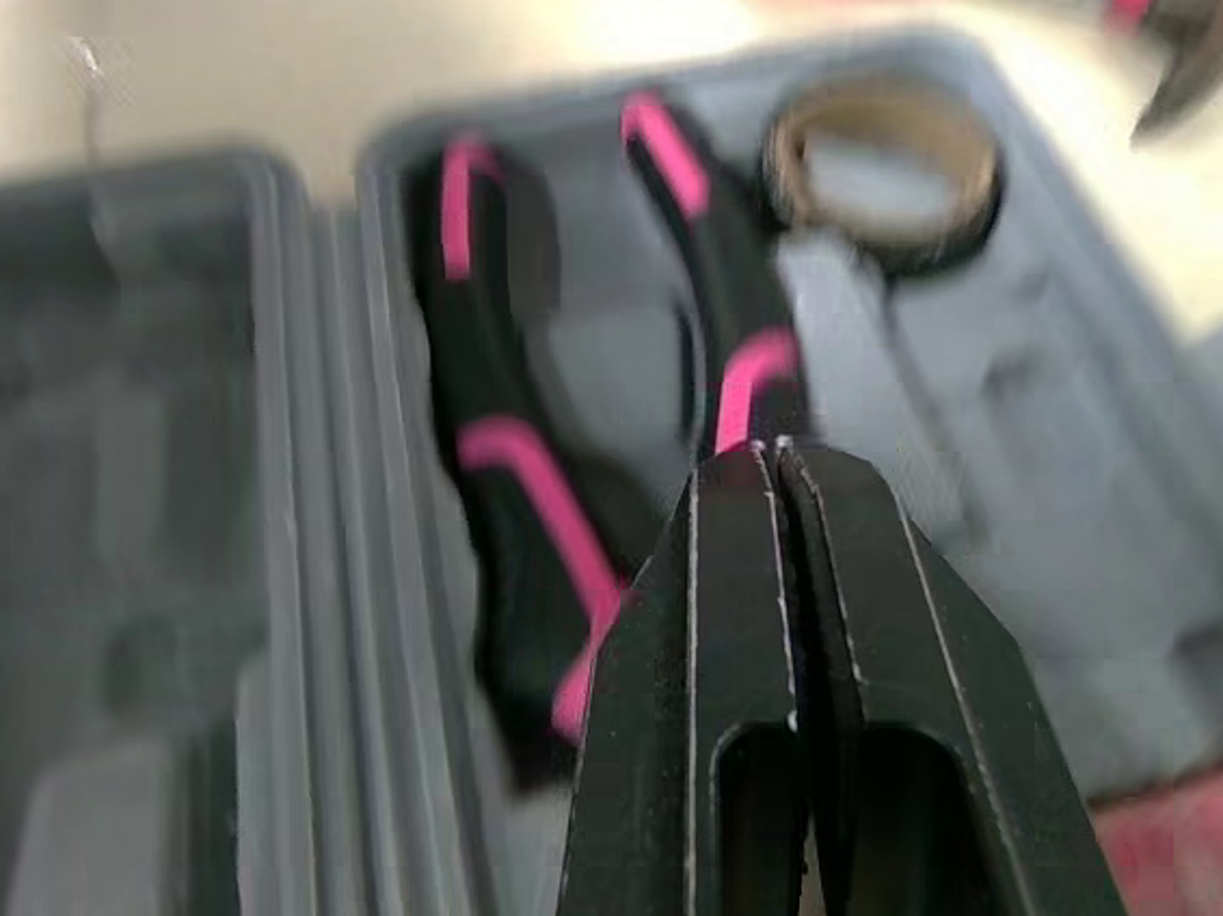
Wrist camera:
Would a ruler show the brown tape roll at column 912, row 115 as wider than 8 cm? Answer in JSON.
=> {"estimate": false}
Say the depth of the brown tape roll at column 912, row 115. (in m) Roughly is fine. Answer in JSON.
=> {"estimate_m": 0.16}
